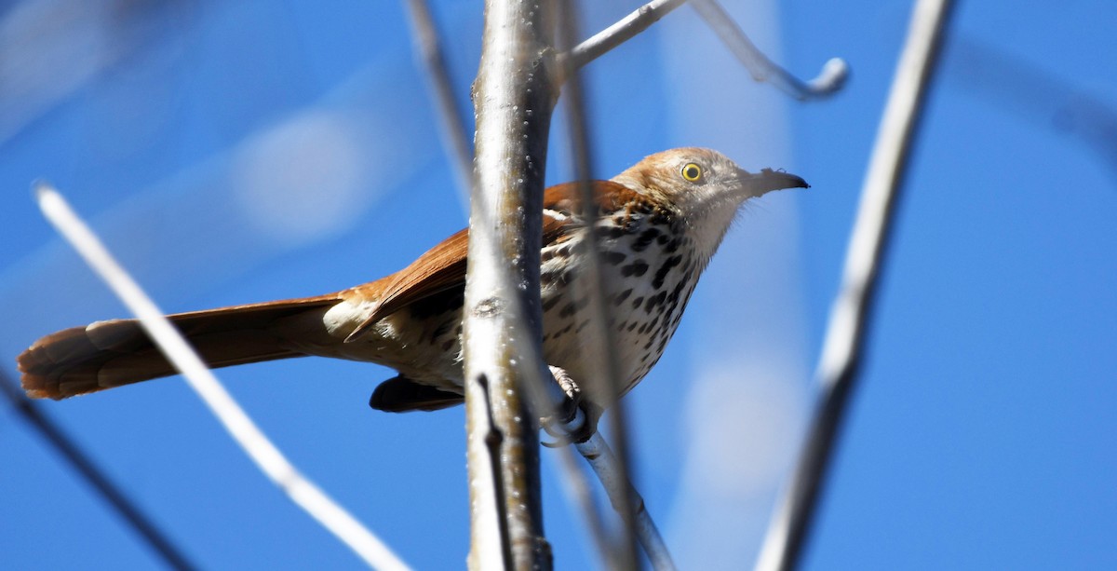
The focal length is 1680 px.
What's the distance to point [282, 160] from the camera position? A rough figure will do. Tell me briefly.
Somewhere near 342 mm.
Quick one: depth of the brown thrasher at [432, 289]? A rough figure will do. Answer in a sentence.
The camera is 548 mm from the brown thrasher at [432, 289].
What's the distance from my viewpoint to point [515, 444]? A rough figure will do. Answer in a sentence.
That's 343 mm.
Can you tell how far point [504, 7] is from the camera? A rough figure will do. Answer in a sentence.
I'd say 386 mm.
